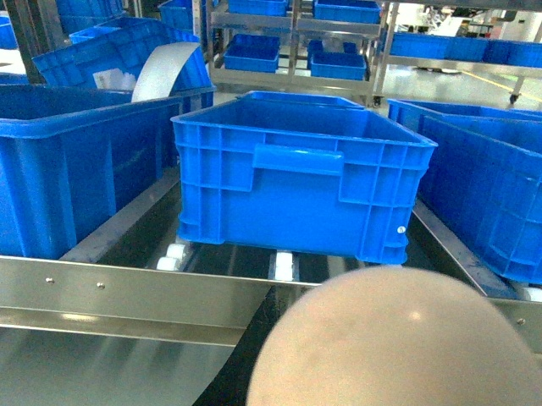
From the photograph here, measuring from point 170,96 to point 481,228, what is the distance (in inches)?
25.22

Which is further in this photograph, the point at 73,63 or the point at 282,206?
the point at 73,63

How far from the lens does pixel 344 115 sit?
78.5cm

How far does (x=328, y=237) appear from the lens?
44.1 cm

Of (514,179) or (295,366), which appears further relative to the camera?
(514,179)

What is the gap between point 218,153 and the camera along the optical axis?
398mm

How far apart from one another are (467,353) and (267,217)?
366 mm

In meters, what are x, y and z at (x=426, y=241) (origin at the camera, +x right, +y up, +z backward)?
(0.226, -0.041, -0.520)

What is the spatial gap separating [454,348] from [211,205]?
37.9 centimetres

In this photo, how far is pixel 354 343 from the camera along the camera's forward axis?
7.0cm

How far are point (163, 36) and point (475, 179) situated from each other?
785mm

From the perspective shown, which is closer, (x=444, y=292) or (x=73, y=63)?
(x=444, y=292)

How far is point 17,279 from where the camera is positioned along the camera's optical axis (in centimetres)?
36.0

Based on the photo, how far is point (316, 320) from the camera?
0.079 metres

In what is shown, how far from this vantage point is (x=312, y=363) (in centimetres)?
7.1

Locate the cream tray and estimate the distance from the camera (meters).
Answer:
(398, 339), 0.069 meters

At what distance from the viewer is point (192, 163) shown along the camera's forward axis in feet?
1.356

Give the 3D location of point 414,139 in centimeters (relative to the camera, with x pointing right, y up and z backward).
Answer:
(17.2, 9.5, -43.1)
